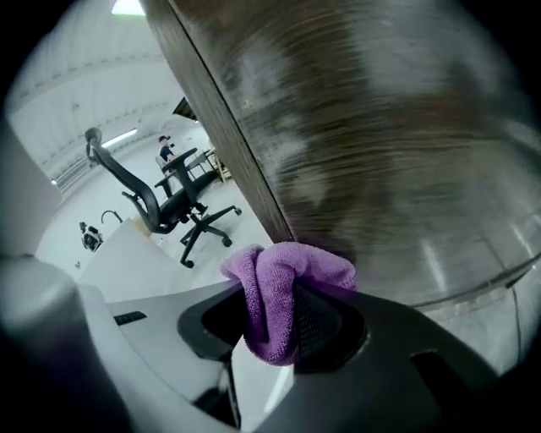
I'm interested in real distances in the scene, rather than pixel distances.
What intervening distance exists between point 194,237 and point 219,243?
206 millimetres

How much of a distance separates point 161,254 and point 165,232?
1.432 ft

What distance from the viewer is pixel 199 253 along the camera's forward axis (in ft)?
3.088

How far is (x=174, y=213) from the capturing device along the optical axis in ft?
2.139

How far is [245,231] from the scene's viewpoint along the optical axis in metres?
0.903

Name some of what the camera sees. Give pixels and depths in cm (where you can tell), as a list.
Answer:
- dark wooden cabinet door (380, 128)
- black office chair (175, 205): 64.1 cm
- pale floor (246, 224): 97.3 cm
- bunched purple cloth (279, 280)

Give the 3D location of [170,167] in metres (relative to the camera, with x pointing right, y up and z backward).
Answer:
(-0.541, 0.257, -0.558)

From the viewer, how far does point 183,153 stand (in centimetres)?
58.7

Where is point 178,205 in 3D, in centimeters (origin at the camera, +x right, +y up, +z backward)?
(-54.7, 6.4, -65.9)

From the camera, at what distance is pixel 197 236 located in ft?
3.027

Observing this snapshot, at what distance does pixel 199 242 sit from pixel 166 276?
443mm

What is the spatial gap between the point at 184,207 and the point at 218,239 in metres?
0.379

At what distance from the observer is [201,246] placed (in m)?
1.001

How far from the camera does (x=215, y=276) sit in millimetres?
687

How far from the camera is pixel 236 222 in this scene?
1.060 meters
